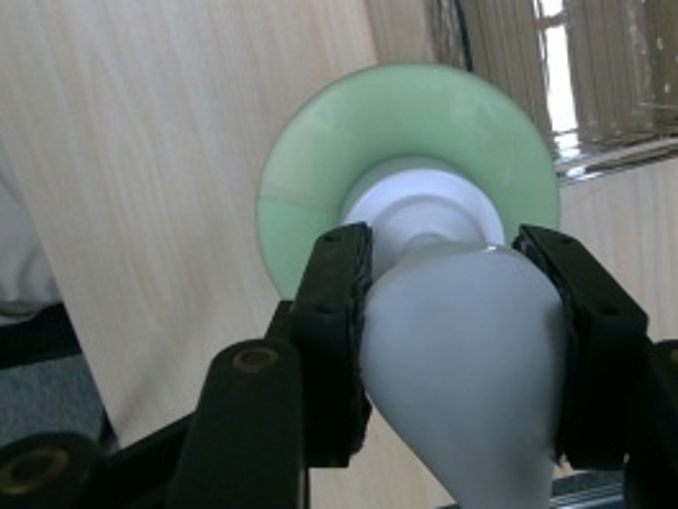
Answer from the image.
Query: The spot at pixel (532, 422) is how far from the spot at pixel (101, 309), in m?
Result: That's roughly 0.330 m.
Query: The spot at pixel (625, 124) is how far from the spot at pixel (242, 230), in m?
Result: That's roughly 0.242 m.
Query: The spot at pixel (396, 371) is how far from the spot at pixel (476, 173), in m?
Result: That's roughly 0.096 m.
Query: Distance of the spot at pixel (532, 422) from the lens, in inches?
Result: The camera is 3.1 in from the spot at pixel (532, 422).
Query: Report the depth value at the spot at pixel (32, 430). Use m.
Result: I'd estimate 1.088 m.
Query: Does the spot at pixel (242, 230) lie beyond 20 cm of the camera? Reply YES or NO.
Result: YES
